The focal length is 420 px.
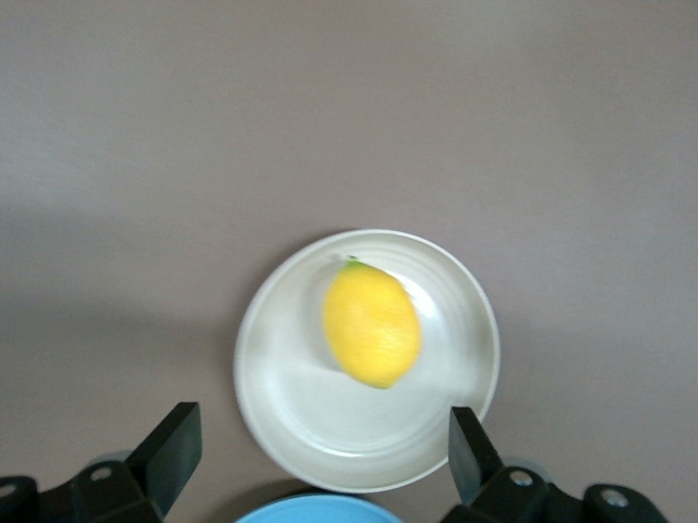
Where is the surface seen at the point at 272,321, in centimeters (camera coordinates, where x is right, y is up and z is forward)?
(-5.5, -3.8, 28.9)

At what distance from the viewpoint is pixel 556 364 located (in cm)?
33.3

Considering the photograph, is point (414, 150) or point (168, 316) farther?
point (414, 150)

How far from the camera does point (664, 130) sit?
34.1 centimetres

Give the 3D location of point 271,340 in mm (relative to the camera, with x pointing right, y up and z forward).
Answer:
(-56, -51, 290)

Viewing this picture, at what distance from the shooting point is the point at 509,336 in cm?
32.6

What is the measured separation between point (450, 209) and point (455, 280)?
5.6cm

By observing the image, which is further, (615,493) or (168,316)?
(168,316)

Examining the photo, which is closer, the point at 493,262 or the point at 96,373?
the point at 96,373

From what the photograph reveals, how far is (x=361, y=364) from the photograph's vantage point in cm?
25.7

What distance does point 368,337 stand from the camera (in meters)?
0.255

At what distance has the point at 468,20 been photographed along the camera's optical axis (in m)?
0.320

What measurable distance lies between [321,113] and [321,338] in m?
0.161

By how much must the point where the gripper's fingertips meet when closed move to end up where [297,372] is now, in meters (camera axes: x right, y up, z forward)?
(-0.028, -0.012, 0.132)

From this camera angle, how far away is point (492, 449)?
12.0 cm

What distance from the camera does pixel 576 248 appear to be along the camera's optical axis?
1.096ft

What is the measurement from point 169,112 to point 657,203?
382 mm

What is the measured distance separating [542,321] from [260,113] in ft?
0.868

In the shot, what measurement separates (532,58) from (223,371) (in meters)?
0.332

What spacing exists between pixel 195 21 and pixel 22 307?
0.739ft

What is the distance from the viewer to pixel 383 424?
0.307 metres

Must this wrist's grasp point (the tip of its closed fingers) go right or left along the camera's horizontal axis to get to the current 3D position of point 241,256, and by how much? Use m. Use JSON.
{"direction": "left", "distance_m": 0.068}

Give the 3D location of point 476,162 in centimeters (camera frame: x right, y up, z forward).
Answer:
(9.5, 8.0, 32.5)

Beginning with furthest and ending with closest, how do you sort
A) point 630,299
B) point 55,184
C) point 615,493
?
point 630,299
point 55,184
point 615,493

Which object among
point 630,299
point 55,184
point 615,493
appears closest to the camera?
point 615,493

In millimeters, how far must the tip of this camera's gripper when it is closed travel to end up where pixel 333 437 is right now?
149

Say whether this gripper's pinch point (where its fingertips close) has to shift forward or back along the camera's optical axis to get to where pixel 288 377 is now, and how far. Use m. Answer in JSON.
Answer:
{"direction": "forward", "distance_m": 0.130}
